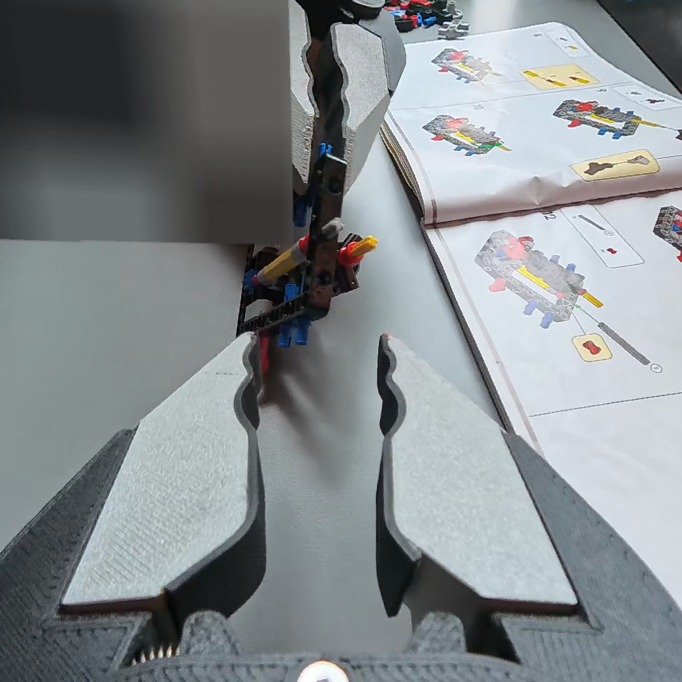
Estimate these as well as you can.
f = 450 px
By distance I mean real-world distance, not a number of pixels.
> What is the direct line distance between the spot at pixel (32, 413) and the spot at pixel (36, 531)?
6.6 in
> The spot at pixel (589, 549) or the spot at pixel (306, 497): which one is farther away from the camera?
the spot at pixel (306, 497)
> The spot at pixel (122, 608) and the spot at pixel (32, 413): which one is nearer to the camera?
the spot at pixel (122, 608)
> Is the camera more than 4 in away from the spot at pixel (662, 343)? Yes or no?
yes
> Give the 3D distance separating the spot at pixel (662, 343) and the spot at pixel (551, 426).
2.8 in
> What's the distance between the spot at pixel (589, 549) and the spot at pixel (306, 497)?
4.7 in
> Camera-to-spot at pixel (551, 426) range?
7.3 in
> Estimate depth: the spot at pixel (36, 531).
2.6 in
